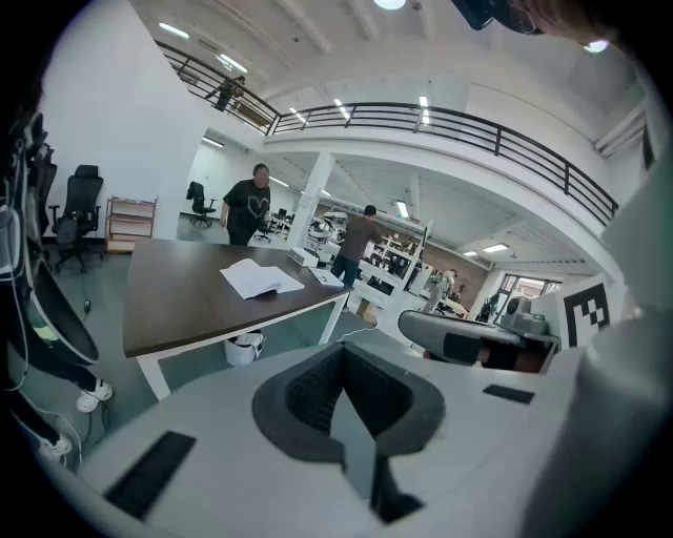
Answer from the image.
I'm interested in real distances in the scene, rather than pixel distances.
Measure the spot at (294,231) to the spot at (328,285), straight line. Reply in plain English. distance from the spot at (294,231) to the spot at (328,285) is roughly 2.15 metres
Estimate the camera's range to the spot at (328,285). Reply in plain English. The z-distance from the camera to the spot at (328,285) is 1.06 metres.
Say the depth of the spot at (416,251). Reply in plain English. Looking through the camera, the spot at (416,251) is about 1.96 metres away.
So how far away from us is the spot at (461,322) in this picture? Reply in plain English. The distance from the camera to the spot at (461,322) is 0.10 metres.
